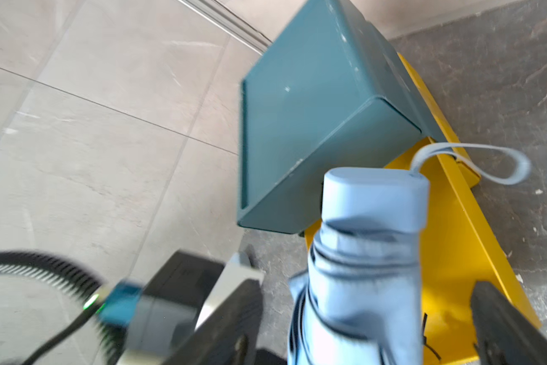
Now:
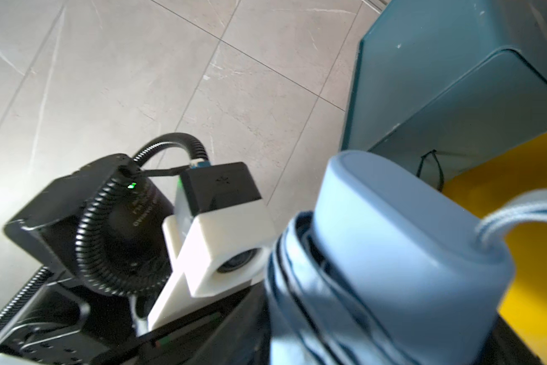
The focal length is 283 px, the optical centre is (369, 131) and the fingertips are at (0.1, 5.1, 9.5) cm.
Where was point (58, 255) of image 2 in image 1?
out of view
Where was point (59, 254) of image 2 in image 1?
out of view
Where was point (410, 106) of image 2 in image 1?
[309, 143]
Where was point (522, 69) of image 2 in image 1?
[388, 110]
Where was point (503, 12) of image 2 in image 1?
[370, 68]
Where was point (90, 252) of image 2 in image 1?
out of view
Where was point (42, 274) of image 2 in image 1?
out of view
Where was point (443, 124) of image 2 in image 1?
[334, 155]
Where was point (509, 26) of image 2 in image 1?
[376, 79]
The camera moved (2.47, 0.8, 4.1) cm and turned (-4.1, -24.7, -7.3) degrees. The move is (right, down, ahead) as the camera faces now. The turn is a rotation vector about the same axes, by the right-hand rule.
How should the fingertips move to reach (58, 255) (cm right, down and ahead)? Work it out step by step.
Same point in image 1: out of view, so can't triangulate
Depth ≈ 14.5 cm
Right of the camera ≈ -16.0 cm
Down from the camera ≈ 6.0 cm
Offset = (right, down, depth) - fingertips = (-16.0, 6.0, 14.5) - (0.1, 5.1, 9.5) = (-16.1, 0.9, 5.0) cm
If I closed now, would that point be between the fingertips? no
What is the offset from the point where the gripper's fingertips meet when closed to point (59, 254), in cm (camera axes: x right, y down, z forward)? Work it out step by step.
Same point in image 1: out of view, so can't triangulate
Depth ≈ 14.5 cm
Right of the camera ≈ -15.9 cm
Down from the camera ≈ 5.9 cm
Offset = (right, down, depth) - fingertips = (-15.9, 5.9, 14.5) - (0.1, 5.1, 9.5) = (-16.0, 0.8, 5.0) cm
If I closed now, would that point be between the fingertips? no
